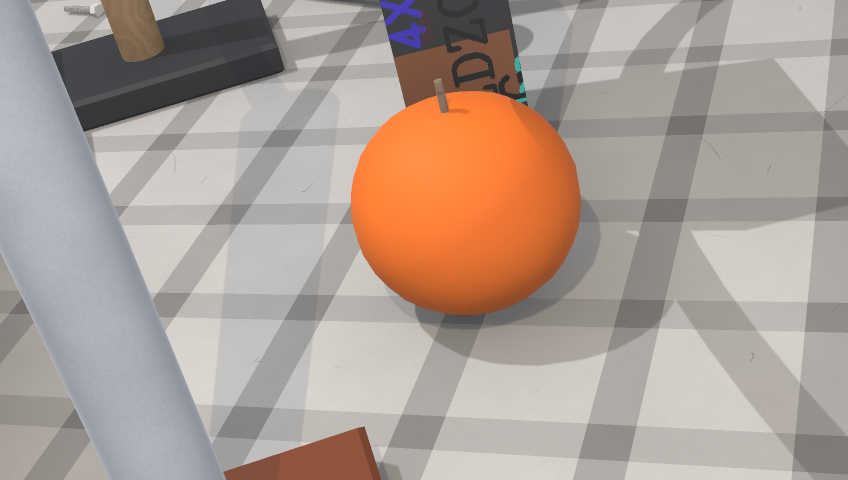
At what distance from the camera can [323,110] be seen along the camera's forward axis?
1.773 ft

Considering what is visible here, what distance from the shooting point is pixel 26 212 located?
0.236 meters

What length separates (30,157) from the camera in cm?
23.1

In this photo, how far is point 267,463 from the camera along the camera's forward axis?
13.52 inches

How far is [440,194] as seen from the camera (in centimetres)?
36.2

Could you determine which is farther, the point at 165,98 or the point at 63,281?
the point at 165,98

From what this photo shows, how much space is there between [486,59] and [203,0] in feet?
0.987

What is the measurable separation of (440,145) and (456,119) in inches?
0.44

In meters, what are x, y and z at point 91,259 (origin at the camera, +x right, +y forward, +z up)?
(-0.064, 0.246, -0.004)

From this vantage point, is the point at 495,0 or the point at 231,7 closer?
the point at 495,0

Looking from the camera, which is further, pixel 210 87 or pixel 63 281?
pixel 210 87

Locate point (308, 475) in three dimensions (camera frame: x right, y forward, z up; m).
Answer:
(-0.030, 0.336, -0.062)

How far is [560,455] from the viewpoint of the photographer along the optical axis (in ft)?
1.129

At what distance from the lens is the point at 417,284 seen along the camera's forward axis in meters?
0.376

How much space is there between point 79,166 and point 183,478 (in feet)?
0.251

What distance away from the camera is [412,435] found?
363 millimetres

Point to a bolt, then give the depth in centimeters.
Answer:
(91, 9), 68.3 centimeters

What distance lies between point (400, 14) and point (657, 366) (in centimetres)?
13.4
